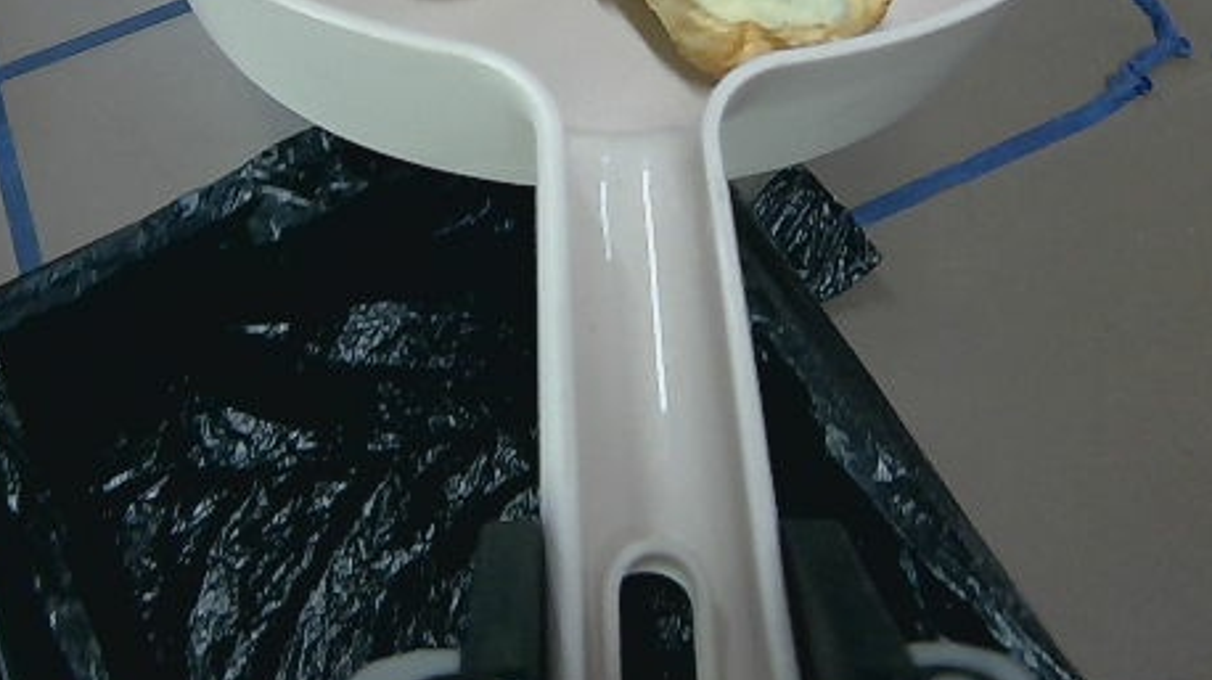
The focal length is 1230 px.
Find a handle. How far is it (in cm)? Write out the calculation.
Position in the image: (654, 467)
Endpoints: (540, 472), (765, 461)
Size in pixels = √((765 − 540)² + (472 − 461)²) = 225 px
Real size ≈ 2.7 cm
Distance from the camera = focal length × real size / size in pixels = 1230 × 2.7 / 225 = 14.8 cm
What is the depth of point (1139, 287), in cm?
46.1
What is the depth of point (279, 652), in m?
0.380
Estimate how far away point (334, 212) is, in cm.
39.0
